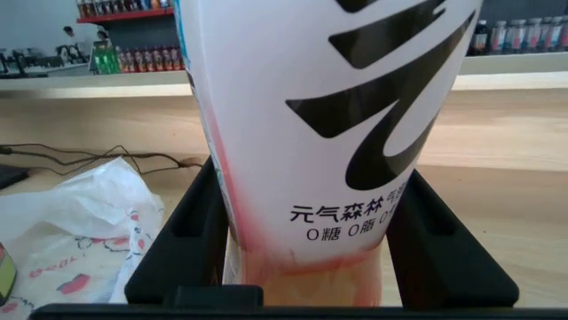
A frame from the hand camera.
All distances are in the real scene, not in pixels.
How far is the point at (300, 278) located from the point at (89, 203)?
17.7 inches

How far is the point at (20, 126) located from the point at (38, 54)?
132.9 inches

How far is the point at (536, 167) located from the point at (556, 25)?
45.2 inches

Is the point at (38, 54) more in the foreground than the point at (300, 278)? True or false?
False

Along the viewing direction, how far away is the point at (20, 126)?
30.1 inches

What is the distance between the camera and the point at (89, 203)?
16.8 inches

Check the photo: how much farther is the point at (556, 25) than the point at (520, 204)?
30.6 inches

I want to know how far the point at (536, 167) is from the camera.
18.5 inches

